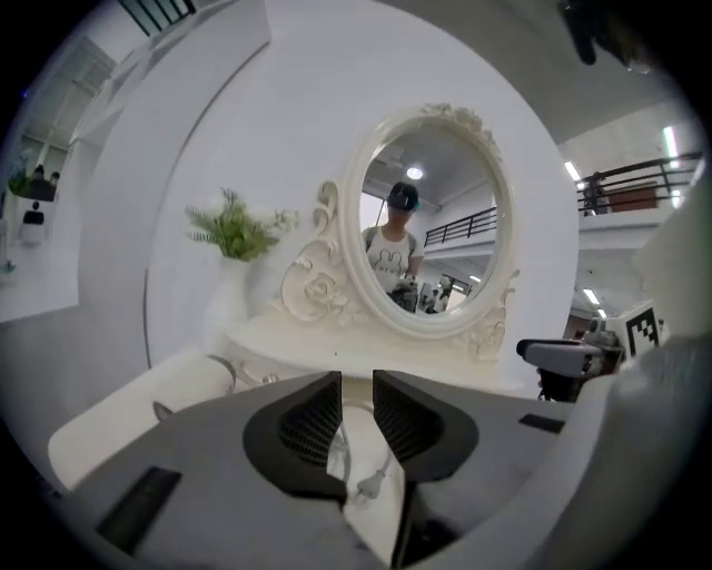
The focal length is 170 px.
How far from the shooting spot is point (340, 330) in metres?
0.38

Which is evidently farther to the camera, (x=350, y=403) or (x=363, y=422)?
(x=350, y=403)

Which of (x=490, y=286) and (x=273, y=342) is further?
(x=490, y=286)

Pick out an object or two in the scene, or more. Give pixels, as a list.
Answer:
- mirror (428, 239)

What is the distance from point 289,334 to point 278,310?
0.206 ft

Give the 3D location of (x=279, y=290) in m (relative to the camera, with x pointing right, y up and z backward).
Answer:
(-0.170, -0.010, -0.356)

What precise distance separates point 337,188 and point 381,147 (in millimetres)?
166

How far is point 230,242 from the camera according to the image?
257mm

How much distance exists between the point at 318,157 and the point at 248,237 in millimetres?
257

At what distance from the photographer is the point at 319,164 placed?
0.35 metres

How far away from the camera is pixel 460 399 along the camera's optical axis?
5.4 centimetres

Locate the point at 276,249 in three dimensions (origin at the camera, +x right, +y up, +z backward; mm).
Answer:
(-180, 81, -357)

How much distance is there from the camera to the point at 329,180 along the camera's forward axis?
1.074 ft

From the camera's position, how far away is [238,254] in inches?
10.62

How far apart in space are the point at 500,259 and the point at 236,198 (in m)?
0.69

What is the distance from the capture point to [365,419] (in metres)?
0.26

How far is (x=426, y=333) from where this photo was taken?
0.39 metres
